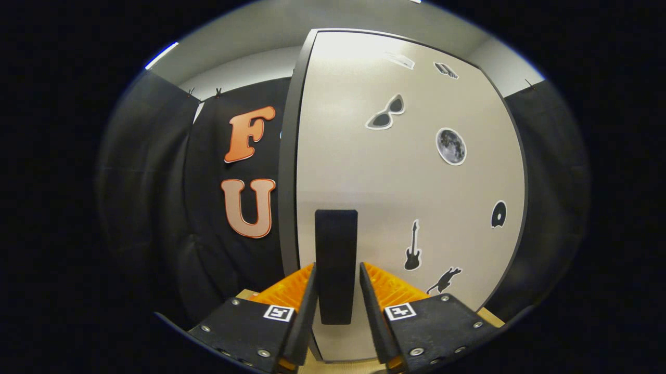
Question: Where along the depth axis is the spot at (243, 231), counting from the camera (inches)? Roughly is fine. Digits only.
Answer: 27

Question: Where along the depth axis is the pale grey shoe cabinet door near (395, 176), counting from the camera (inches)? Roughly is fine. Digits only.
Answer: 6

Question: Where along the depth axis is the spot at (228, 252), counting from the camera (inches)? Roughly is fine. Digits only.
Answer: 27

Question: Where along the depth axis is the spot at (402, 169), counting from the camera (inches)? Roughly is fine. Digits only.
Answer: 6

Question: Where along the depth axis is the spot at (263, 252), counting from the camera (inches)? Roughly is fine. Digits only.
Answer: 26

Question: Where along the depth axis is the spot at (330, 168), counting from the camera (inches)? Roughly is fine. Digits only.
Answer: 6

